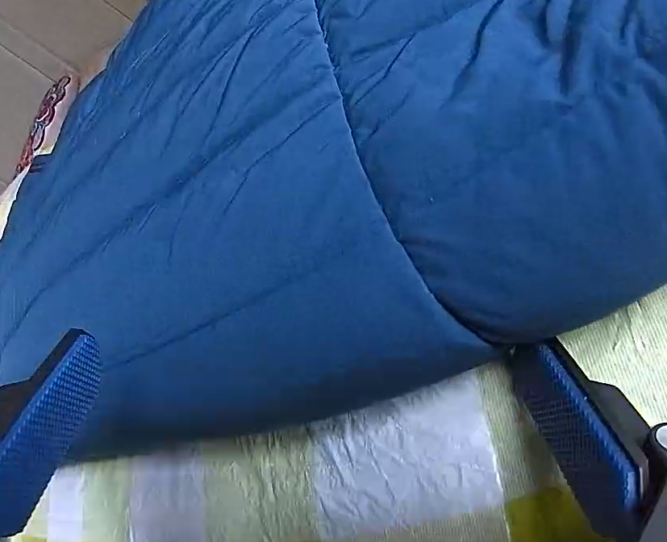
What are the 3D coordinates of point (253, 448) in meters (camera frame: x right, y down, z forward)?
(-0.026, 0.061, 0.160)

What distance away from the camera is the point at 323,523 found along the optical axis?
0.131m

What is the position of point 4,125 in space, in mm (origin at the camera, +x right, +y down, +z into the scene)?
(-1072, -436, 1307)

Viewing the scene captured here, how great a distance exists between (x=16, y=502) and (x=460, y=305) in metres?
0.096

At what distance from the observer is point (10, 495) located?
0.216 ft

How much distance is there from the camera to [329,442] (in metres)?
0.142

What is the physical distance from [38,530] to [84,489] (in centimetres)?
6.7

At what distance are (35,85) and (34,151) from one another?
0.402 metres

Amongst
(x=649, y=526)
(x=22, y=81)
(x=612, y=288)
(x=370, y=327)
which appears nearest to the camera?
(x=649, y=526)

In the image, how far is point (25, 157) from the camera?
1.030 metres

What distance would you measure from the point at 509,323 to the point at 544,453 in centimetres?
3.3

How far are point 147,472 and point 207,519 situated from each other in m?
0.046

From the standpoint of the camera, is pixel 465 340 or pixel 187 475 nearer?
pixel 465 340

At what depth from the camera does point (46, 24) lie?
3.469 feet

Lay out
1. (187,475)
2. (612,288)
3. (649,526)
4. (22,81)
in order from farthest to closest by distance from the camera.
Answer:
(22,81), (187,475), (612,288), (649,526)

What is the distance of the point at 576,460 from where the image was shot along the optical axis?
3.22 inches

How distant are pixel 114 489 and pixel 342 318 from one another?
0.534 feet

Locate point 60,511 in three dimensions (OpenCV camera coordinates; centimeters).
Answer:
(-14.7, 14.1, 22.3)

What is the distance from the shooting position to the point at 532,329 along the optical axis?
10.1 cm

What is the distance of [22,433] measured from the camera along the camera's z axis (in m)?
0.074

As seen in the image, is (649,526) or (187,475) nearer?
(649,526)

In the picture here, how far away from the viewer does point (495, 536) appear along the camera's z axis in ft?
0.326

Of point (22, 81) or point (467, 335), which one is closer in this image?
point (467, 335)
